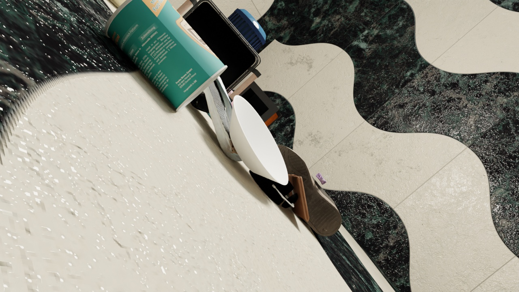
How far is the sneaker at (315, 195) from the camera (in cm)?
87.4
